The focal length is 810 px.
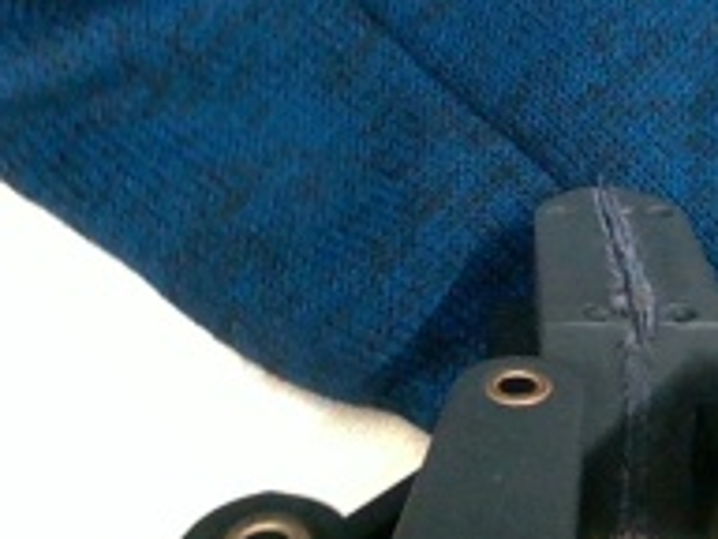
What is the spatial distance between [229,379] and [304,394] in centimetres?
1.0

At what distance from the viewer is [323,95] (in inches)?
4.79

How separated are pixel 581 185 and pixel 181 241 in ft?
0.183

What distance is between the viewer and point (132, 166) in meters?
0.122

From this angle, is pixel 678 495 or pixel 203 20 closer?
pixel 678 495

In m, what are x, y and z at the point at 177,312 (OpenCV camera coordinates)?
(-0.024, 0.006, 0.121)

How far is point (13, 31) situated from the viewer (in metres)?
0.124

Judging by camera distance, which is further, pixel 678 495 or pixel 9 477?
pixel 9 477

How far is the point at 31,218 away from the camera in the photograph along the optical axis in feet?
0.416

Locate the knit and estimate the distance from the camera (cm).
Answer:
[304, 39], 12.4 cm

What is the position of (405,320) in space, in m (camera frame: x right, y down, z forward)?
(0.006, 0.006, 0.107)

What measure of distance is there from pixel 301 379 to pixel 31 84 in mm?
56

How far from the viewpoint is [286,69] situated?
12.3 centimetres

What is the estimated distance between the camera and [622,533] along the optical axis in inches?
3.08

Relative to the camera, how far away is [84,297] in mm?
123

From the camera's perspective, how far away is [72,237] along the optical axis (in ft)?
0.412
